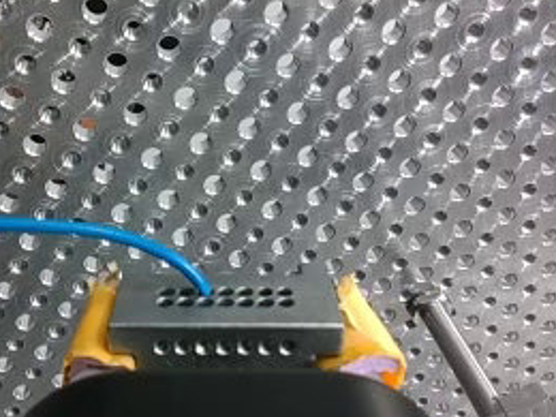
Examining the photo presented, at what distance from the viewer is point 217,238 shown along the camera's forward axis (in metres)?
0.277

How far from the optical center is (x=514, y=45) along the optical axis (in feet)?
0.845

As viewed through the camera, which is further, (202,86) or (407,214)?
(407,214)

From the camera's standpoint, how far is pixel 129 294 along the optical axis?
120mm

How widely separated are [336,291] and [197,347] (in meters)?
0.030

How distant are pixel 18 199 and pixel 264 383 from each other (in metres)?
0.196

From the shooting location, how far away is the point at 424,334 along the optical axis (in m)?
0.334

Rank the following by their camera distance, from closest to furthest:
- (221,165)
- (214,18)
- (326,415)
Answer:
(326,415)
(214,18)
(221,165)

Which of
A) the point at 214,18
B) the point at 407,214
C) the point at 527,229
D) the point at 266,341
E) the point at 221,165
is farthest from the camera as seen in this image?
the point at 527,229

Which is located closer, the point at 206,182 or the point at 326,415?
the point at 326,415

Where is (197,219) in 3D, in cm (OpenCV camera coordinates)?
(-3.4, 0.5, 26.9)

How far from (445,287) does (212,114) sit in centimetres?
14.7

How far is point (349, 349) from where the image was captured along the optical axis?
0.381 ft

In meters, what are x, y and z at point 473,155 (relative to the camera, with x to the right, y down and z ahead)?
(0.081, -0.022, 0.280)

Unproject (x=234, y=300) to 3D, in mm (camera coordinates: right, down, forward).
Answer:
(-8, 17, 119)

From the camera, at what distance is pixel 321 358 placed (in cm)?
11.7

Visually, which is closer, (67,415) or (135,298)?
(67,415)

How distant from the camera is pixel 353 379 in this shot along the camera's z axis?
8.5 centimetres

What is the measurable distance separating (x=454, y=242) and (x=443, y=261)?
0.036 ft

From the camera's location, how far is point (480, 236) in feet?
1.002

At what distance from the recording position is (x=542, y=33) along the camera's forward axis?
25.7 centimetres

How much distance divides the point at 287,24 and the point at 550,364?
0.243 m

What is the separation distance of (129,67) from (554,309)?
0.244 metres
